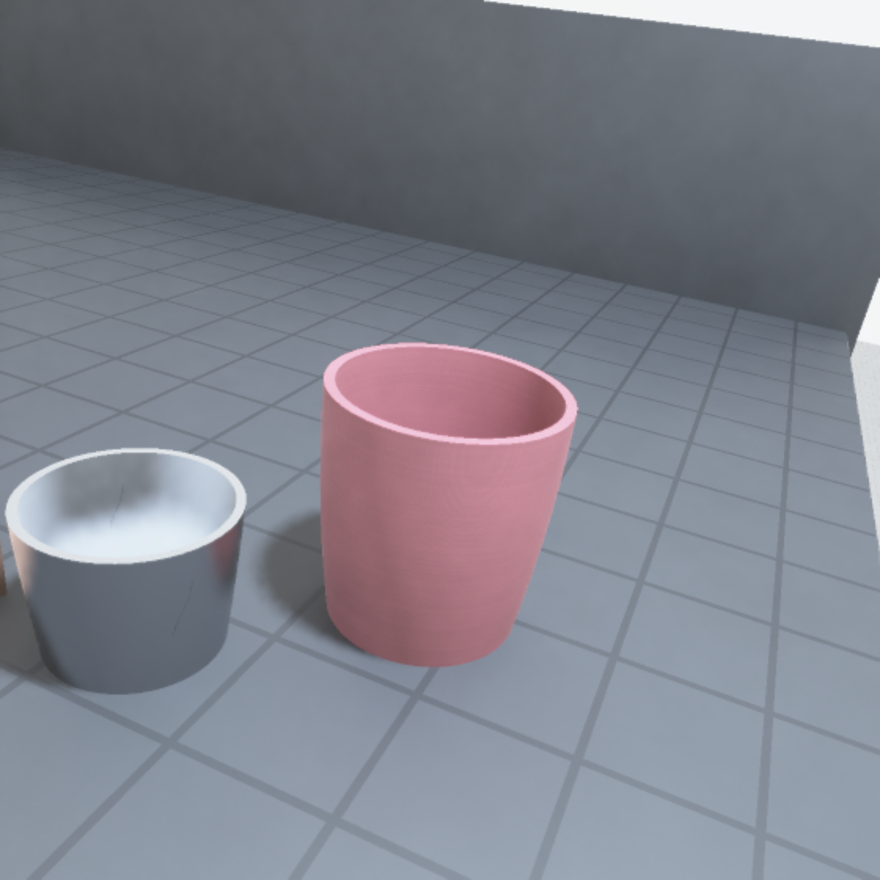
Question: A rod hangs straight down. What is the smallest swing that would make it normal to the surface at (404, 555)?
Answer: 86°

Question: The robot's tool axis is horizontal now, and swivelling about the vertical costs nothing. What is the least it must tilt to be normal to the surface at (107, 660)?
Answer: 6°

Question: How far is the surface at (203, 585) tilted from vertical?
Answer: 5°

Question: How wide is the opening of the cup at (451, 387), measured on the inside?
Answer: 8.1 cm

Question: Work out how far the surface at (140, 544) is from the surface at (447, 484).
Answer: 13.0 cm

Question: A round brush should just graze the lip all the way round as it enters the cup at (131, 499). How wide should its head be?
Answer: 6.6 cm

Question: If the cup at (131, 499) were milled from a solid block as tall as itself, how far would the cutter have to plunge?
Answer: 4.5 cm

